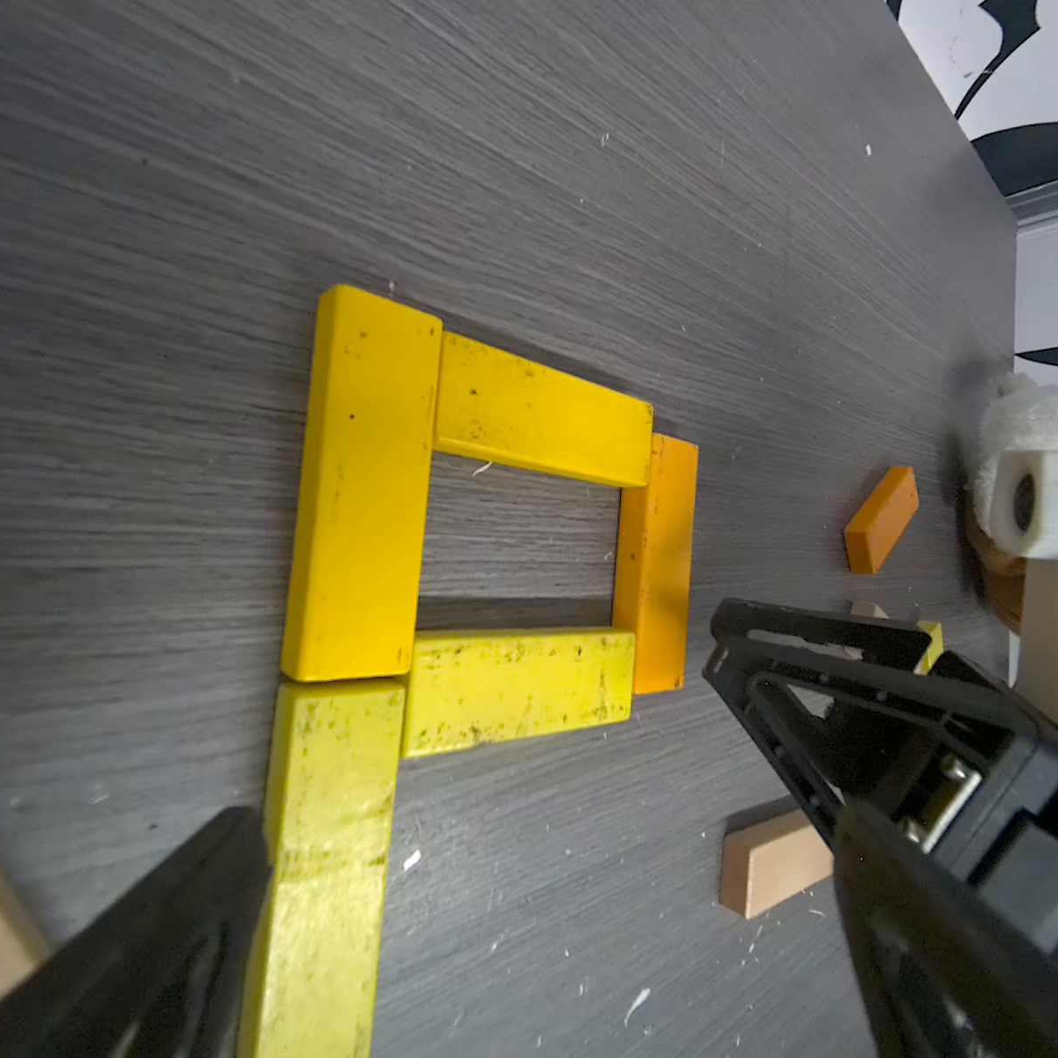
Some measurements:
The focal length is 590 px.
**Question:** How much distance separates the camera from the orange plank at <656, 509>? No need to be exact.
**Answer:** 0.22 metres.

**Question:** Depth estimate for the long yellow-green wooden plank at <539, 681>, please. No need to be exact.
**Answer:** 0.18 metres.

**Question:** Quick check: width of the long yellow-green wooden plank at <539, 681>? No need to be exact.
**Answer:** 0.03 metres.

